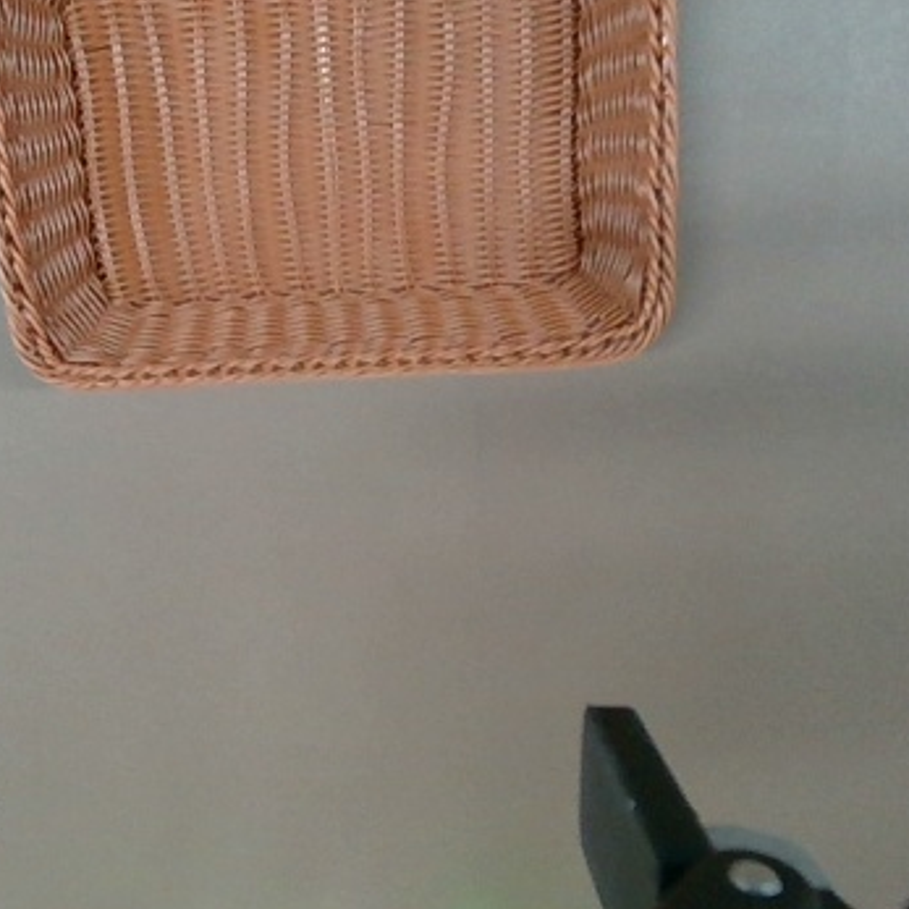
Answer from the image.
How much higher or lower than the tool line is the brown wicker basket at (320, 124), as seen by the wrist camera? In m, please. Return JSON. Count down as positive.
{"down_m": -0.166}
